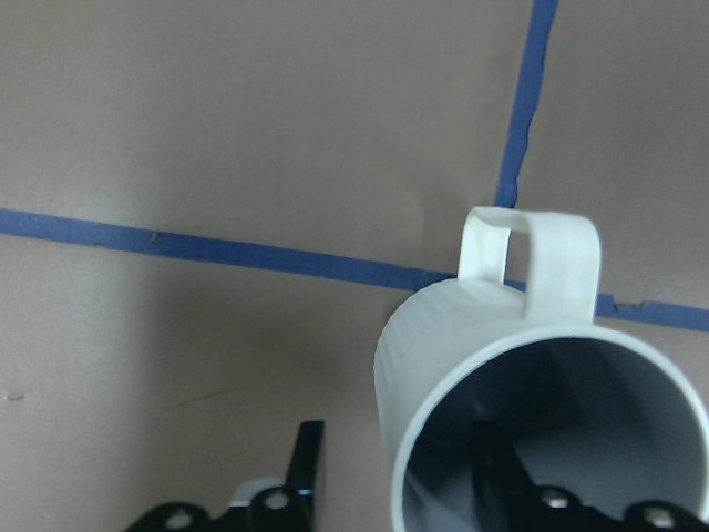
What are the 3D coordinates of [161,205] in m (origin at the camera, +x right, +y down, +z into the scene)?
(-0.079, -0.025, 0.208)

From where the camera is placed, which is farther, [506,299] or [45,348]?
[45,348]

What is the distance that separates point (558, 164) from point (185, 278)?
162 millimetres

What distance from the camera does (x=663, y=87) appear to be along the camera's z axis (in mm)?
210

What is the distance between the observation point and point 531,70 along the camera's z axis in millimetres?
207

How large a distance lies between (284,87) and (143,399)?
0.143 meters

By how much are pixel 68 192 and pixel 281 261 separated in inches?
3.51

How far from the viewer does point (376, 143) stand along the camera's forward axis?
20.8 centimetres

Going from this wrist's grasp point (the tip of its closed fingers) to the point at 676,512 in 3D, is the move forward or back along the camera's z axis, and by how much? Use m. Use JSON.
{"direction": "back", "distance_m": 0.058}

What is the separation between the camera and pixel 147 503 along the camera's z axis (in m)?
0.226

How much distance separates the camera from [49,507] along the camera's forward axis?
8.83 inches

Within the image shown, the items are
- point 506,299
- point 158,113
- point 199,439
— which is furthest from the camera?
point 199,439

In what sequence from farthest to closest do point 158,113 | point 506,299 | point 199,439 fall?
1. point 199,439
2. point 158,113
3. point 506,299

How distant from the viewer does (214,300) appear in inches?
8.44

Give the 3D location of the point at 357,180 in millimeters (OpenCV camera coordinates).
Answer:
(0, -36, 210)

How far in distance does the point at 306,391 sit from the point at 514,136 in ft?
0.453

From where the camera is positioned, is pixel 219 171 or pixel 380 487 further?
pixel 380 487

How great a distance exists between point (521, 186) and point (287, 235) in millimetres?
99

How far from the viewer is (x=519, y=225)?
195mm

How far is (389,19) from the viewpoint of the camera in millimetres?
201

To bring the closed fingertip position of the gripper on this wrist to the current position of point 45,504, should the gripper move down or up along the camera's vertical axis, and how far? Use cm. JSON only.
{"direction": "down", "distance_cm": 4.6}

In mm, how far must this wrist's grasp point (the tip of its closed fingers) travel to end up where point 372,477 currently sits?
78

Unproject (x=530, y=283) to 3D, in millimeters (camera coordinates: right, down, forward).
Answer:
(45, 4, 133)

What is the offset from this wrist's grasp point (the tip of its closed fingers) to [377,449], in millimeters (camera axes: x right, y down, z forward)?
(-4, 23, 67)

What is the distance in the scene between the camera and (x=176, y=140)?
0.671 feet

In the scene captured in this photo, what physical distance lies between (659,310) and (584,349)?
53mm
